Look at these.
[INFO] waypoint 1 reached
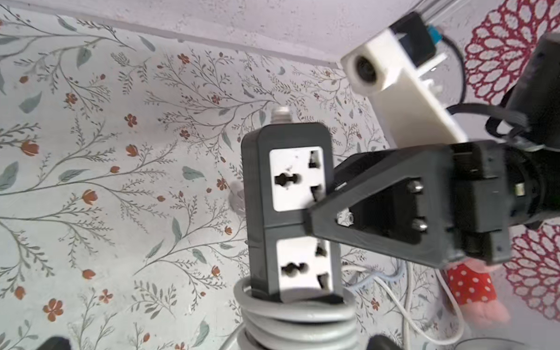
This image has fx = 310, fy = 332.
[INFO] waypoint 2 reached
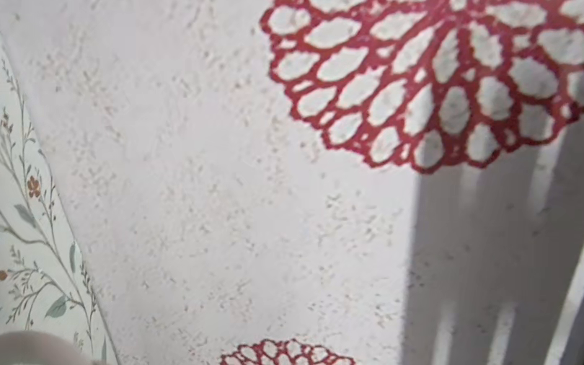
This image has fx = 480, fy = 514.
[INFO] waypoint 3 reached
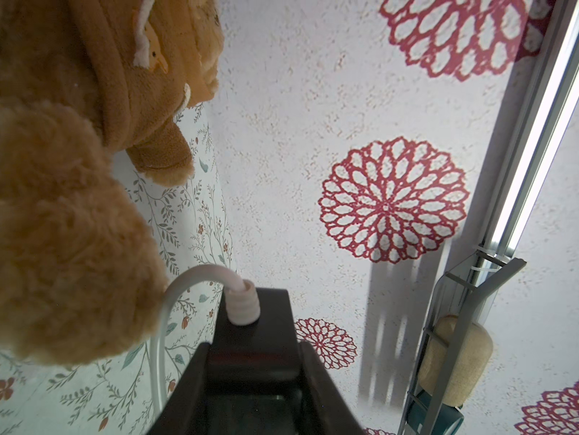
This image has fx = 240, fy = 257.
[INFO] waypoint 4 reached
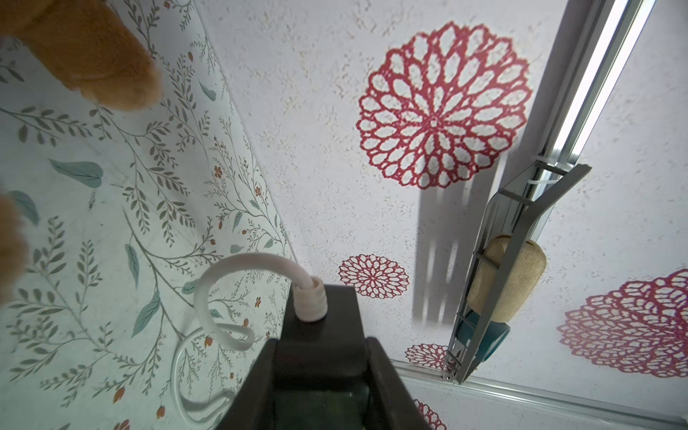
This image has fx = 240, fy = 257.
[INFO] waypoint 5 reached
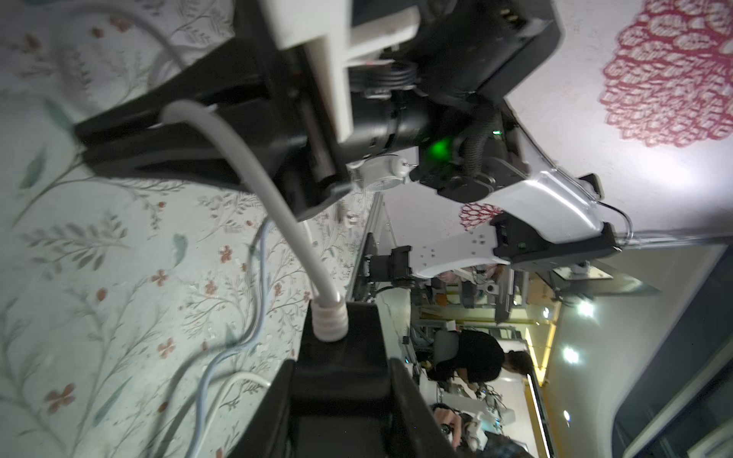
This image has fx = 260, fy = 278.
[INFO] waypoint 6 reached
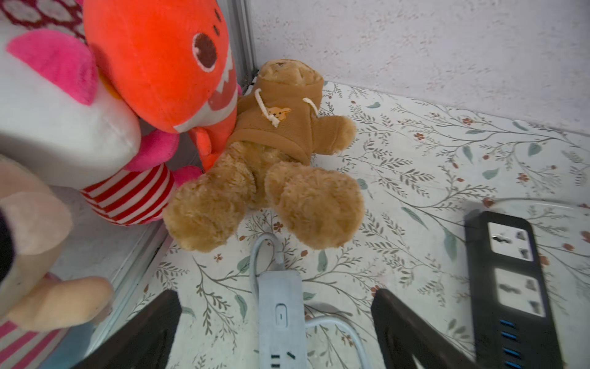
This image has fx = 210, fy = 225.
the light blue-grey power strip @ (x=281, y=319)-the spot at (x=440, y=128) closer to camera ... the light blue-grey power strip @ (x=281, y=319)
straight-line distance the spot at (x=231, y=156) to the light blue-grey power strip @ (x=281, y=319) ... 6.3in
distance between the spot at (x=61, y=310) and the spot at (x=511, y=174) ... 19.6in
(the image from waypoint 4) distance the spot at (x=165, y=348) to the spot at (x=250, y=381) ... 9.3in
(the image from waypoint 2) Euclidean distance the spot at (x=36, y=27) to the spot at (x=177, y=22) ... 3.9in
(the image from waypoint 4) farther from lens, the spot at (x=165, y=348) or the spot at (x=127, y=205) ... the spot at (x=165, y=348)
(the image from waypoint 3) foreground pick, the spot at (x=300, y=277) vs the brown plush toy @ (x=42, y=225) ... the brown plush toy @ (x=42, y=225)
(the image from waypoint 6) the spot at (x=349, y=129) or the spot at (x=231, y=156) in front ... the spot at (x=231, y=156)
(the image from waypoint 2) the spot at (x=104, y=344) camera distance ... 15.4in
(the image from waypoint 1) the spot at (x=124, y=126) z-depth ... 13.7in
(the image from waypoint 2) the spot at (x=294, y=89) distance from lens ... 13.4in
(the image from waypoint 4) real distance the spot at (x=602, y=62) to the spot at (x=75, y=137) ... 17.7in
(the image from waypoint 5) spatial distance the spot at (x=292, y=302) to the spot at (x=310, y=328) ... 10.4in
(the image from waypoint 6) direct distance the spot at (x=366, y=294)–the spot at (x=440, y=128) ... 11.0in
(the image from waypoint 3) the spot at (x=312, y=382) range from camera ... 2.8in
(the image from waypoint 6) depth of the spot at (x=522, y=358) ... 7.4in
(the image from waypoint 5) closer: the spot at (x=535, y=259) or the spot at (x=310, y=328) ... the spot at (x=310, y=328)
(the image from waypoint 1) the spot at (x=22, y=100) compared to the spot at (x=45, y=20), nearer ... the spot at (x=22, y=100)
